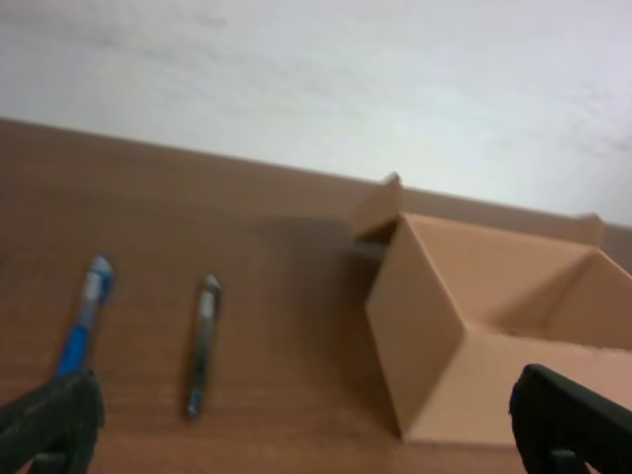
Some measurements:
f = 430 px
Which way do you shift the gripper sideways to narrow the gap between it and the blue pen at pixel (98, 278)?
left
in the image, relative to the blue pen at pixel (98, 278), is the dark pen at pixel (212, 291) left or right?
right
